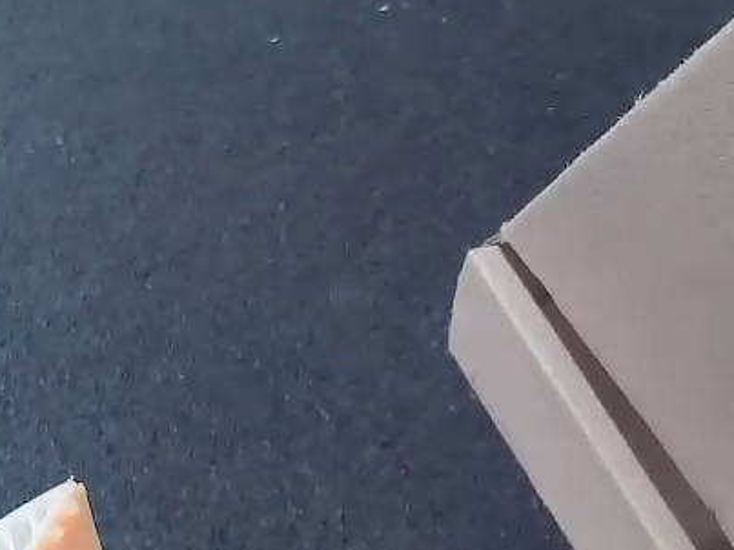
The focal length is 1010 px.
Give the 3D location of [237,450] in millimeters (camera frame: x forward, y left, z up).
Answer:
(264, 35, -46)

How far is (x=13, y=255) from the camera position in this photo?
0.920 ft

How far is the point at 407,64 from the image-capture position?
29.5cm

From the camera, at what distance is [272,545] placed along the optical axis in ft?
0.84

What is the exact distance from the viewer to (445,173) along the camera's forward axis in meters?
0.28

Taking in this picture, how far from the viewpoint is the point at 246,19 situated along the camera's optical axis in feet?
0.99

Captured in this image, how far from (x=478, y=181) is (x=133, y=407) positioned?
0.12m

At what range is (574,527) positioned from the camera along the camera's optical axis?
0.24m

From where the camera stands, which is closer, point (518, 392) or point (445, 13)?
point (518, 392)

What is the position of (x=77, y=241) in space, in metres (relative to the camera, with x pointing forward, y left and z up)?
(0.281, 0.086, 0.011)

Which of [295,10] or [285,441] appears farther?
[295,10]

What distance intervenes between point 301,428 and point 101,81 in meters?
0.13

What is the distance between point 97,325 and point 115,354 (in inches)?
0.41

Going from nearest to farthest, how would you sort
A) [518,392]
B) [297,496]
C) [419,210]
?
[518,392]
[297,496]
[419,210]

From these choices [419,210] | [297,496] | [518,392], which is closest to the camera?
[518,392]

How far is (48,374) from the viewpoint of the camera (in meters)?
0.27

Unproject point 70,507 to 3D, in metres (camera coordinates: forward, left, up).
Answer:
(0.120, 0.039, -0.029)

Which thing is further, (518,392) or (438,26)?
(438,26)

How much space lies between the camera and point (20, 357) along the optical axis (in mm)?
272

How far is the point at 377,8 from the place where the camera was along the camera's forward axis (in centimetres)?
30.1

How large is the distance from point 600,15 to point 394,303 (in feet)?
0.37

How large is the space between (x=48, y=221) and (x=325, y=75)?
0.307 ft

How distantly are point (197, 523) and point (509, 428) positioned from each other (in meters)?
0.09
